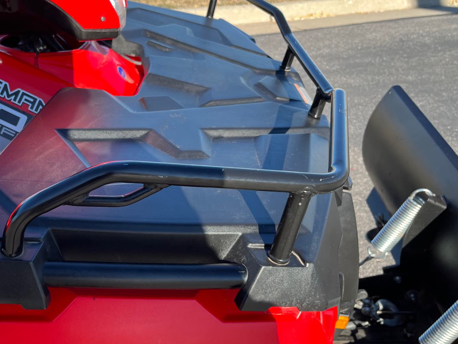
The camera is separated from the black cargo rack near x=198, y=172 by 1.49 m.
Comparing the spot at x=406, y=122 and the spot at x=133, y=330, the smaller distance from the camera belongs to the spot at x=133, y=330.
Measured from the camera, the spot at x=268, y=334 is 1.65 m away.
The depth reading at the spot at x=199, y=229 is 1.67 m.
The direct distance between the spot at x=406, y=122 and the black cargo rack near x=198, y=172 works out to 1.29 m.
